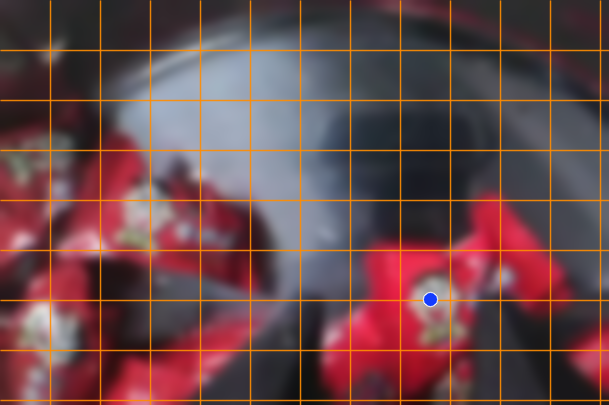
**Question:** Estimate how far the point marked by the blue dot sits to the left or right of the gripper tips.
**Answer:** Right: 0.6cm.

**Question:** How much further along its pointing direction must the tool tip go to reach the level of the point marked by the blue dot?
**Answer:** 2.5cm.

